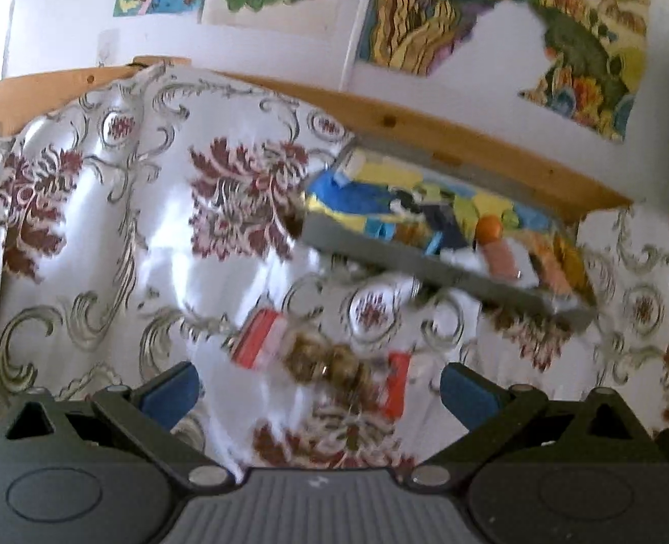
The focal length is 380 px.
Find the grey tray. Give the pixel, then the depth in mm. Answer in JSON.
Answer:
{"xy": [419, 267], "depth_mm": 379}

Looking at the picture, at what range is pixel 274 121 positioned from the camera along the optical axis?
44.9 cm

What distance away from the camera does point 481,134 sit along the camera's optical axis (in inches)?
21.49

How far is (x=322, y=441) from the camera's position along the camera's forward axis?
262mm

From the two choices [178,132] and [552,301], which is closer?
[552,301]

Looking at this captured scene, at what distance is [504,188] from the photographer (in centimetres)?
56.7

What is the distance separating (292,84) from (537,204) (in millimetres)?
446

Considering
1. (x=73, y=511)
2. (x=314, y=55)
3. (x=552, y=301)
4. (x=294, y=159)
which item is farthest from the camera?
(x=314, y=55)

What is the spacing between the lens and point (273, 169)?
1.374ft

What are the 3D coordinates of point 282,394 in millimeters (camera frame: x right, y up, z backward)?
(-40, -96, -285)

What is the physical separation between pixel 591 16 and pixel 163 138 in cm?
73.2

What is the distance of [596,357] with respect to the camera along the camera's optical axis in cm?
34.7

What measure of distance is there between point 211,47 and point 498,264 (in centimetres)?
62.6

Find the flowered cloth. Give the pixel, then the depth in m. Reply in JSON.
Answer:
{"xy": [77, 206], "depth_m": 0.288}

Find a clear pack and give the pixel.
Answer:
[322,361]

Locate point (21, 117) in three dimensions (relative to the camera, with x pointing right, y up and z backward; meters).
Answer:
(-0.400, 0.200, -0.330)

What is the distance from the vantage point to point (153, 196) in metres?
0.309

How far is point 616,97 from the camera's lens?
505 mm

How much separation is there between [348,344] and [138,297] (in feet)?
0.573

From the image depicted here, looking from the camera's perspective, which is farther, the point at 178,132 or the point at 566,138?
the point at 566,138
